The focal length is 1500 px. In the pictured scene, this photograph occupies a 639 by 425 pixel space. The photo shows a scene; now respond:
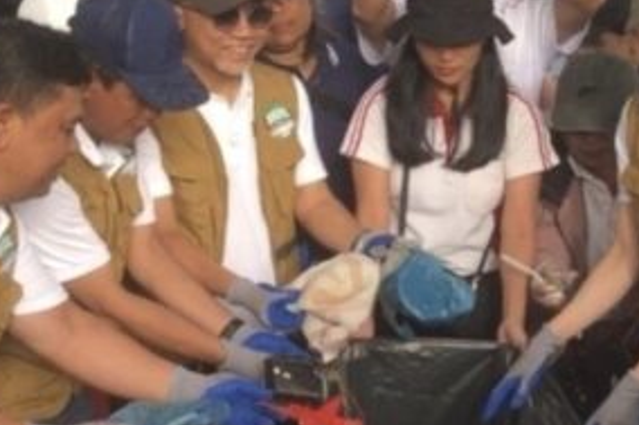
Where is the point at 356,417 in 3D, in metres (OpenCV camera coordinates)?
(0.09, 0.48, 3.52)

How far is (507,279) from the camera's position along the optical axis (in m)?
4.00

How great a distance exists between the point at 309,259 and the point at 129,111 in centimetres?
98

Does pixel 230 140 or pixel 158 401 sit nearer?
pixel 158 401

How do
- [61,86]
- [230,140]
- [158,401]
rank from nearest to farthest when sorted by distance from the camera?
[61,86] → [158,401] → [230,140]

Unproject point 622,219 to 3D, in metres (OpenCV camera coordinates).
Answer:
(0.75, 0.02, 3.68)

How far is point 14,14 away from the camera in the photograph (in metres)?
4.22

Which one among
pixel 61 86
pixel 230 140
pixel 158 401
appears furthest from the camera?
pixel 230 140

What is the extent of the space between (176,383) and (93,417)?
47 centimetres

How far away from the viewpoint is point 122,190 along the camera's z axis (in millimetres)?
3472

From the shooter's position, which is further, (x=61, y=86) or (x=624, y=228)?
(x=624, y=228)

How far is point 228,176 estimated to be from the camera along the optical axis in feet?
12.6

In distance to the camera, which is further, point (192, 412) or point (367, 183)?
point (367, 183)

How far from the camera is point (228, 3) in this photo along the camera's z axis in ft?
12.2

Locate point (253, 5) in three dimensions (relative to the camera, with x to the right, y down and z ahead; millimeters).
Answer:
(-166, -519, 3771)

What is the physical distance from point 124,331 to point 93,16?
2.39 feet

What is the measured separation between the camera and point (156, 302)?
11.8 ft

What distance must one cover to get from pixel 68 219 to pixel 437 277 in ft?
3.17

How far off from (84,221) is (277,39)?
44.0 inches

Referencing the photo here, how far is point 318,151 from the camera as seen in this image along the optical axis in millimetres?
4093

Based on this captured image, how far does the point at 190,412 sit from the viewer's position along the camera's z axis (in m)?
3.10

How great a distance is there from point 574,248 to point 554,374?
0.41 metres

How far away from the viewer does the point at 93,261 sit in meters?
3.34
